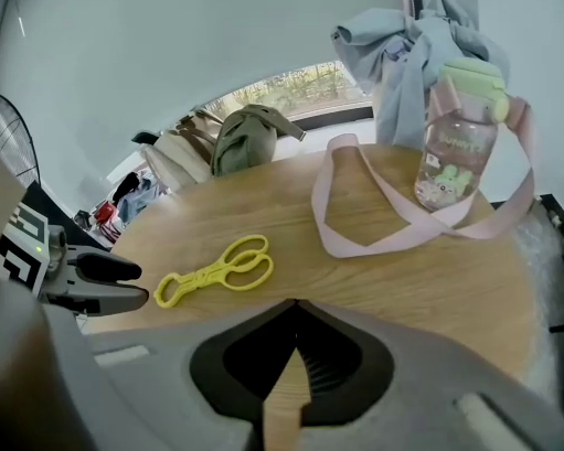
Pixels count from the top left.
The surface at (159, 319) appears at a camera distance of 22.8 centimeters.
The surface at (240, 219) appears at a camera distance of 30.1 centimeters.
In camera coordinates, the surface at (199, 314) has a depth of 21.0 centimeters.
The range from the camera to the surface at (374, 165) is 26.2 centimeters.
